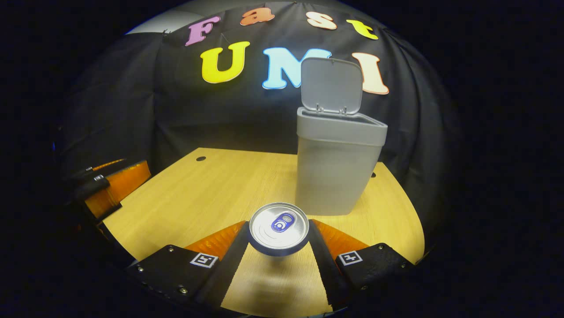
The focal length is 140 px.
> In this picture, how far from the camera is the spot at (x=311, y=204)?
34.7 cm.
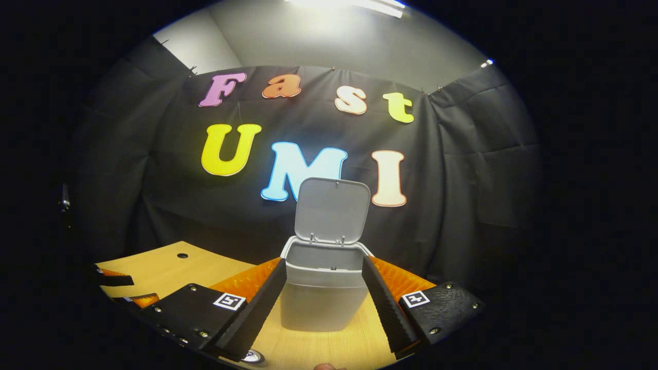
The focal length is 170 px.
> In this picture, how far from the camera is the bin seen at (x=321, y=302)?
24.7 cm.
